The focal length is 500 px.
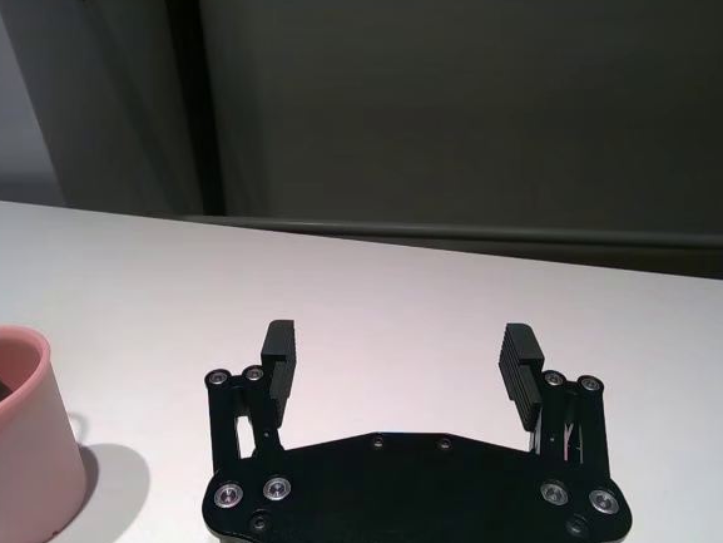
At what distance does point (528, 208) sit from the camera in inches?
36.69

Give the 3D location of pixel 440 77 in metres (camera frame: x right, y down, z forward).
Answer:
(0.132, -0.326, 0.826)

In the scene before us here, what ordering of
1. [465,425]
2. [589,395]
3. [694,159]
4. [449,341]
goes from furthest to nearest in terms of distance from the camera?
1. [694,159]
2. [449,341]
3. [465,425]
4. [589,395]

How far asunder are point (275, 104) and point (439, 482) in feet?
2.84

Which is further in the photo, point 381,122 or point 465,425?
point 381,122

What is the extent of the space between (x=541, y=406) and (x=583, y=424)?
0.01m

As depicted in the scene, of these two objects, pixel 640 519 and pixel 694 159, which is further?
pixel 694 159

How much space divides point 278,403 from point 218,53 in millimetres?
860

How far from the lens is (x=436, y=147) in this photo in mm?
890

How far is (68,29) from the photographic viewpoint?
0.61 meters

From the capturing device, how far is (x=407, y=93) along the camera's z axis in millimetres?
846

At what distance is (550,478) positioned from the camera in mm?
106

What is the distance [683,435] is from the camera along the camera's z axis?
0.27 meters

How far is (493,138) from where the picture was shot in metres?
0.87

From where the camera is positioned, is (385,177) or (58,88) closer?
(58,88)

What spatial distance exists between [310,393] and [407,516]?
8.35 inches

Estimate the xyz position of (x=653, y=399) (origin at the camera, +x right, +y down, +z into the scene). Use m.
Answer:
(0.176, 0.077, 0.293)

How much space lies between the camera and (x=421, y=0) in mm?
770

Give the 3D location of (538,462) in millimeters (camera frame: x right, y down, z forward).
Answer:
(39, 43, 109)

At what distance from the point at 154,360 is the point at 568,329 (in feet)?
0.95

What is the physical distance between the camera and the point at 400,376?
31.6 centimetres

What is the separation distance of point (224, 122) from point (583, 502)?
933 mm

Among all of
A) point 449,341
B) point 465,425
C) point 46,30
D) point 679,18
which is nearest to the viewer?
point 465,425
